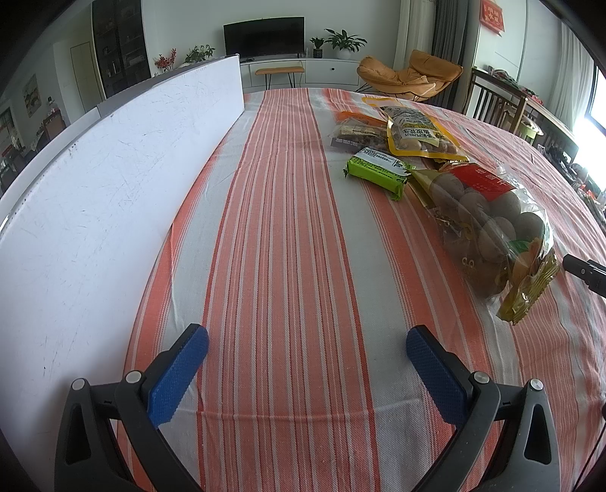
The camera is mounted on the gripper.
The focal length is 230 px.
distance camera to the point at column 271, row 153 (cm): 21.4
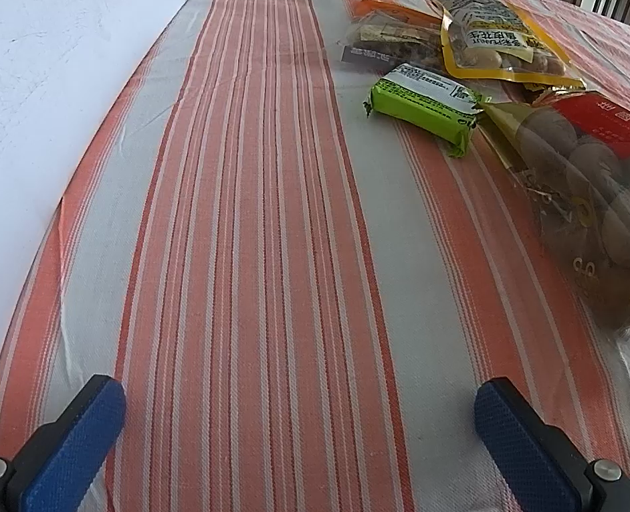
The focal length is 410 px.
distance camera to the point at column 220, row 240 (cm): 14.2
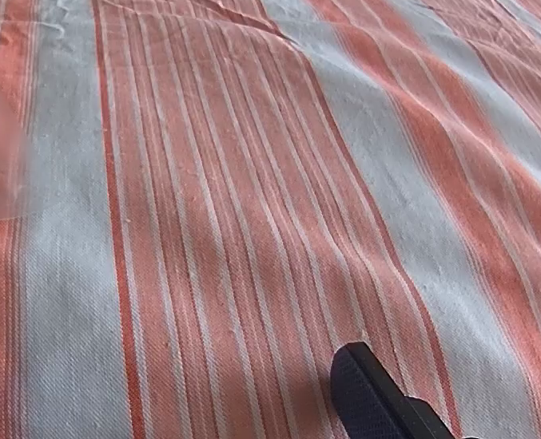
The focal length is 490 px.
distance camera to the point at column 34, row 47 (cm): 16.4
